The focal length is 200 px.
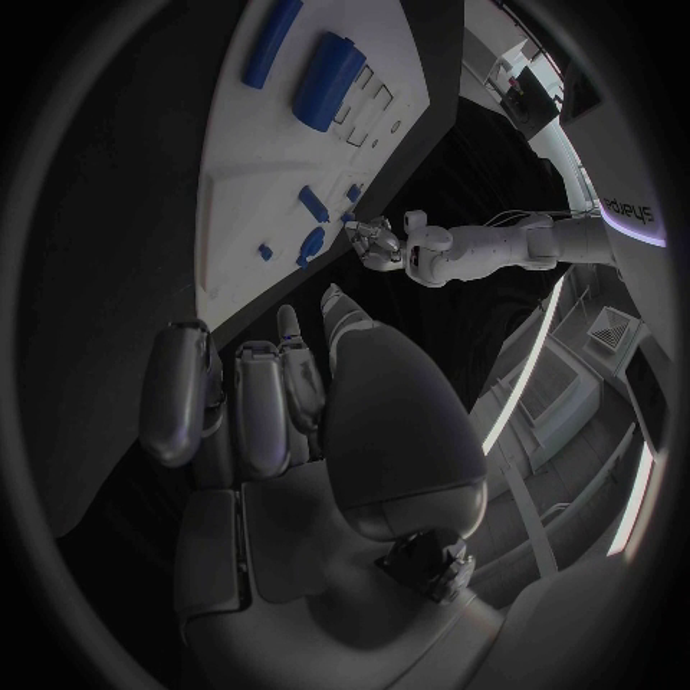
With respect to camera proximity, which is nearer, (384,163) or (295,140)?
(295,140)

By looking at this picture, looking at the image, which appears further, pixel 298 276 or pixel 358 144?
pixel 298 276

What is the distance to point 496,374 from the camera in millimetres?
2015

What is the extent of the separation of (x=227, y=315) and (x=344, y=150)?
0.262 metres

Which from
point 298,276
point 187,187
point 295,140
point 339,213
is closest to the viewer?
point 187,187

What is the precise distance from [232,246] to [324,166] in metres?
0.140

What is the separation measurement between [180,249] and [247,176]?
0.260 ft

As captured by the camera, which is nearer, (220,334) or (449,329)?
(220,334)

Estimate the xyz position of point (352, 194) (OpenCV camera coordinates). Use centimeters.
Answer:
(2.3, -21.6, 30.8)

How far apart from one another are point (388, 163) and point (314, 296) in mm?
377

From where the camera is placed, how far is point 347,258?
773 mm

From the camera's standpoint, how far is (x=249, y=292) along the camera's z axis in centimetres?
29.5

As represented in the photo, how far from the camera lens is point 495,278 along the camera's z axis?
3.100ft

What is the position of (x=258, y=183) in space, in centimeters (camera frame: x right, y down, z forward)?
(-7.0, -11.1, 13.5)

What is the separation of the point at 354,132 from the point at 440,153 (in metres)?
1.144

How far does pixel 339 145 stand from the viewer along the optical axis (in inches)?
7.61

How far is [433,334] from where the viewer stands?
41.39 inches

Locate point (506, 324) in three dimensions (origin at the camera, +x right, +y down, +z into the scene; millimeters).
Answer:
(1126, -111, 1022)

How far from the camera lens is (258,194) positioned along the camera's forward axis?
0.474ft

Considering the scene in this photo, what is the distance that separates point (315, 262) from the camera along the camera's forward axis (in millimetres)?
517

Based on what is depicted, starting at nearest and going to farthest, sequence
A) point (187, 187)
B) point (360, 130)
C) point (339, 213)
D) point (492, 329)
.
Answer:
point (187, 187) → point (360, 130) → point (339, 213) → point (492, 329)

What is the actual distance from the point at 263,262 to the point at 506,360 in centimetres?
291.2

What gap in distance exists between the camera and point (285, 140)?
13.1cm
